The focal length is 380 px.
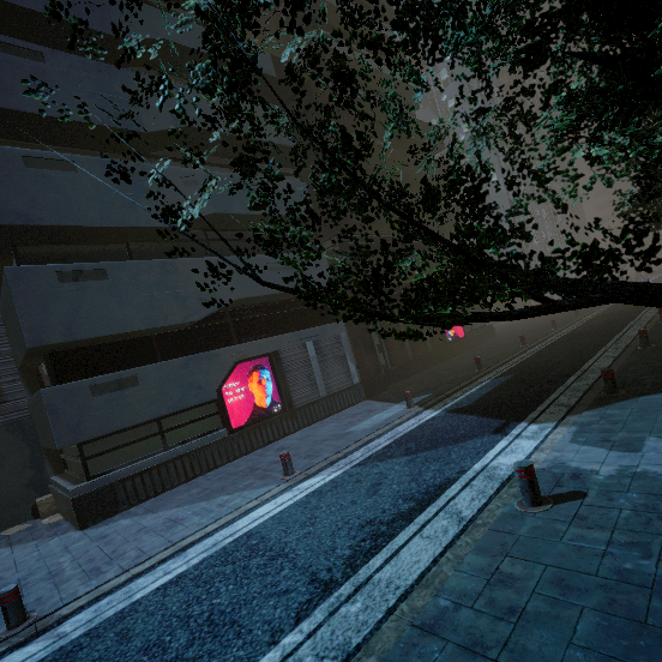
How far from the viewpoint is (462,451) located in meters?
7.44

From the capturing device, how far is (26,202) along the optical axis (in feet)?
32.4

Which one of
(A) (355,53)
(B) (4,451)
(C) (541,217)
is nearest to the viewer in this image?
(B) (4,451)

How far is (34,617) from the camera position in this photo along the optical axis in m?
5.50

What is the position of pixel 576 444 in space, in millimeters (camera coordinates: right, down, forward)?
(4091, 1902, 6210)

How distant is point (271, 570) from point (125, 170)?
201 inches

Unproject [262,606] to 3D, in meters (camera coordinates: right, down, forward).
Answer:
(-0.81, 3.25, 4.37)

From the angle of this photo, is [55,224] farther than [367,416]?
No

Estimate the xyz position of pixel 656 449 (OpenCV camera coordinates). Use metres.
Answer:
(4.68, 1.71, 5.32)

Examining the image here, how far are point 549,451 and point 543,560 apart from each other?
2.98m

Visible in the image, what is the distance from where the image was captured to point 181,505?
883 centimetres

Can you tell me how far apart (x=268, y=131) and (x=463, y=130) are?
33.1 meters

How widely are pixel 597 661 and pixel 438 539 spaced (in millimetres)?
2234

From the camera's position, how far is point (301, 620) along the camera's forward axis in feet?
12.9

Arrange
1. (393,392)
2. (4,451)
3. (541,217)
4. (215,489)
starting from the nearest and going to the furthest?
1. (215,489)
2. (4,451)
3. (393,392)
4. (541,217)

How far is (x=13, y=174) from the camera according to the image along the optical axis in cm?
984

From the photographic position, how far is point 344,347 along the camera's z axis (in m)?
15.9

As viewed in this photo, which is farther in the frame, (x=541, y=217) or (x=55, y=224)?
(x=541, y=217)

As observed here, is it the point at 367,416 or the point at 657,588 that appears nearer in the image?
the point at 657,588

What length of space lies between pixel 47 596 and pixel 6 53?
12700 mm

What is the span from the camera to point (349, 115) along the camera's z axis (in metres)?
20.8

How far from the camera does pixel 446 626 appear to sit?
10.7 ft

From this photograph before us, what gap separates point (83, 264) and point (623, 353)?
15.9 meters
